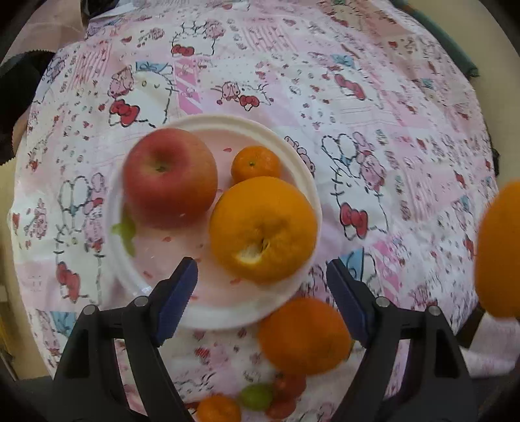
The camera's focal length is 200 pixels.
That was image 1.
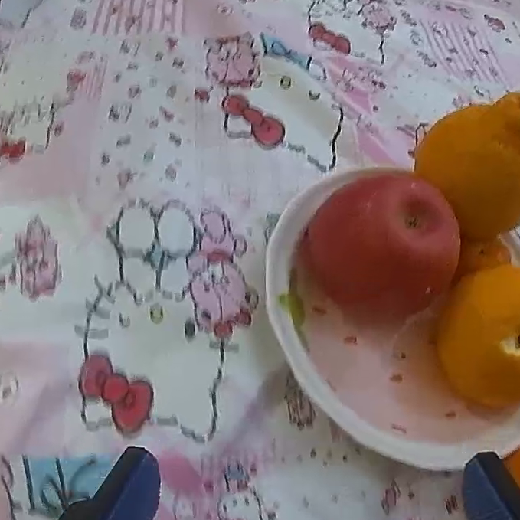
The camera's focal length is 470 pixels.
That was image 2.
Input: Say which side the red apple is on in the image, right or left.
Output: right
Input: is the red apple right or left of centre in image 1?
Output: left
